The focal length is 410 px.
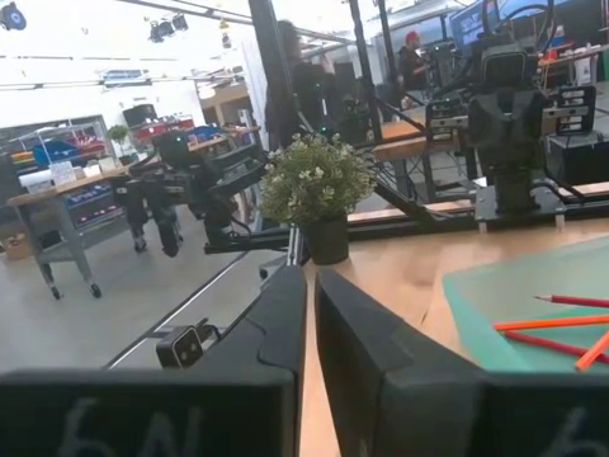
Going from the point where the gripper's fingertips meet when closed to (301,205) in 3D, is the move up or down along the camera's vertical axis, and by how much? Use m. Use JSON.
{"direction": "up", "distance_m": 0.056}

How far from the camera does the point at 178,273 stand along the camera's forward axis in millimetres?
3343

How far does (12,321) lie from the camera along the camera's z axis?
316.9 centimetres

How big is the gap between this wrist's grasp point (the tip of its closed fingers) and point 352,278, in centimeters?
55.6

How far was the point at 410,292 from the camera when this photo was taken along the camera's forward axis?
565mm

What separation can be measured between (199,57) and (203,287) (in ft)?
11.45

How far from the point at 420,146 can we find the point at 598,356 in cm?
148.8

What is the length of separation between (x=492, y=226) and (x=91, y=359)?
2315mm

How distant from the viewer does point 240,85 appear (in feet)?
15.67

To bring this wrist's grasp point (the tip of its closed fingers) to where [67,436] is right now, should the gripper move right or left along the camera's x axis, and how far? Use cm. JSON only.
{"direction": "left", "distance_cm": 2.2}

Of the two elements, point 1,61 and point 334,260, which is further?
point 1,61

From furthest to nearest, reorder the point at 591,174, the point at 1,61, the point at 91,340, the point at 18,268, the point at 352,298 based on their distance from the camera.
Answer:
the point at 18,268
the point at 1,61
the point at 91,340
the point at 591,174
the point at 352,298

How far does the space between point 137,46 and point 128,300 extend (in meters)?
3.58

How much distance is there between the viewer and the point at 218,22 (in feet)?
16.63

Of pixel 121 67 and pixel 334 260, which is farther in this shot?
pixel 121 67

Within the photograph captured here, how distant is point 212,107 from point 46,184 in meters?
2.36

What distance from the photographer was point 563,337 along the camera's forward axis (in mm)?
413

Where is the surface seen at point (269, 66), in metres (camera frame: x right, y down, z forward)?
(-0.066, -0.302, 0.768)

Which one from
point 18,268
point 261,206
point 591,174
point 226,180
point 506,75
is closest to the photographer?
point 506,75

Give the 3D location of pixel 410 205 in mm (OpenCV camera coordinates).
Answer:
(190, -43, 769)

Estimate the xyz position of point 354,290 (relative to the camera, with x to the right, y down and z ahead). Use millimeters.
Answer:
(11, 14, 94)

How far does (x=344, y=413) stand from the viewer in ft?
0.27

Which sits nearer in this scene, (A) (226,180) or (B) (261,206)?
(B) (261,206)

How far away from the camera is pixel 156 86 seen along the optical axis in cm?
508.0

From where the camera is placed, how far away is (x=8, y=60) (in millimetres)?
4376

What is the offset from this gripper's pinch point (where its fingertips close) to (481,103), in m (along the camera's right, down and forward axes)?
(0.215, -0.172, 0.416)

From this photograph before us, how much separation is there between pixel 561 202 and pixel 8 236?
5.63 m
